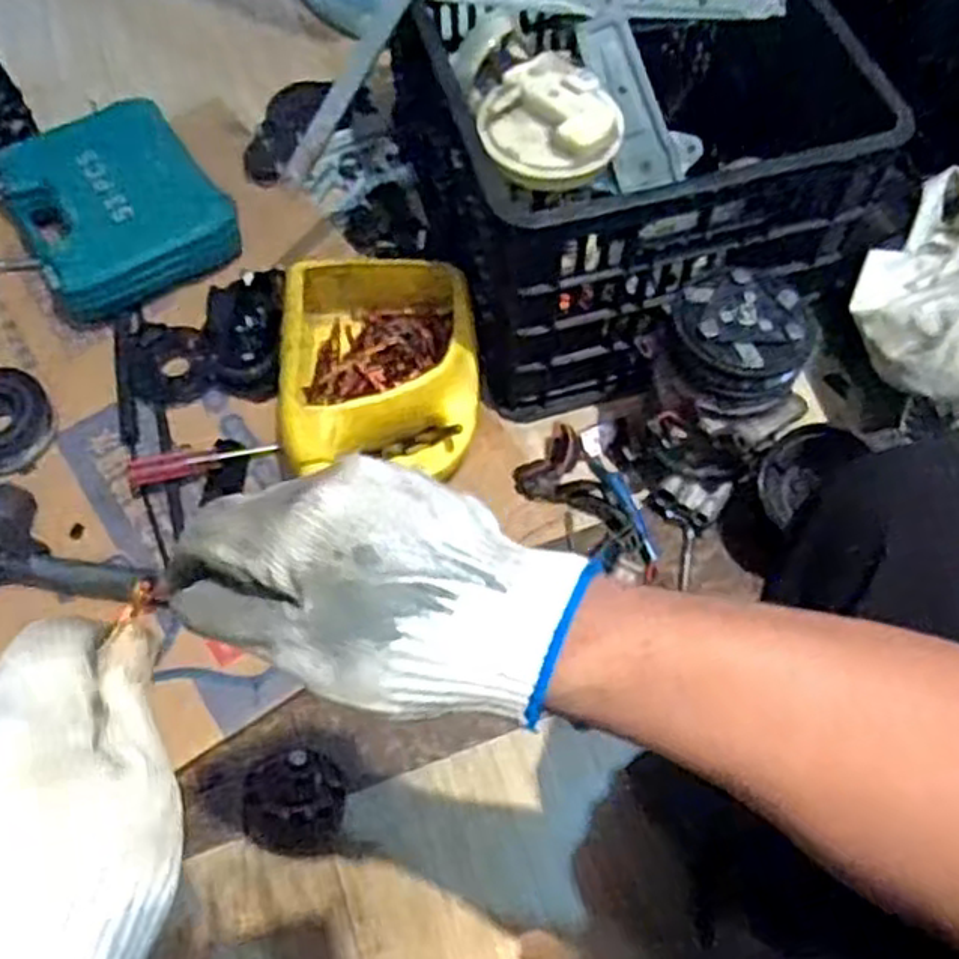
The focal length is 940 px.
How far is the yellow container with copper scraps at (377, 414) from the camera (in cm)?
87.5
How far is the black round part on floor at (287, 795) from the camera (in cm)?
72.0
